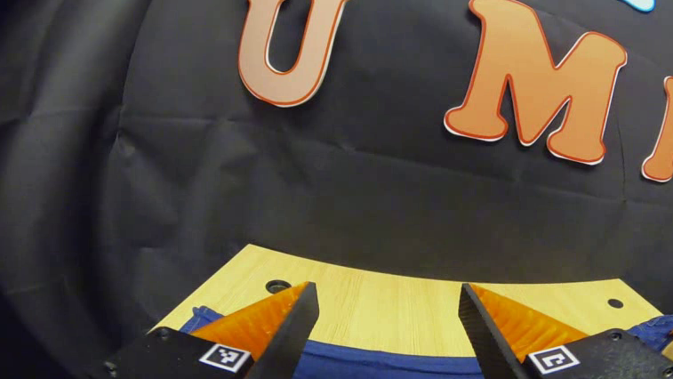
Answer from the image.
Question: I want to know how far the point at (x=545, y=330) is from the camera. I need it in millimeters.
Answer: 79 millimeters

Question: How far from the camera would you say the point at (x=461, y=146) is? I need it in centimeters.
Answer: 49.6 centimeters

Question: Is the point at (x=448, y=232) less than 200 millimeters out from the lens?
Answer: Nope

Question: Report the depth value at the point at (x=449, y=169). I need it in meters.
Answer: 0.525 meters

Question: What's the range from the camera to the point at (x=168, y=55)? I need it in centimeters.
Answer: 54.5 centimeters

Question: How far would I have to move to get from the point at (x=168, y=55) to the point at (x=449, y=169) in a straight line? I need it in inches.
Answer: 28.7 inches

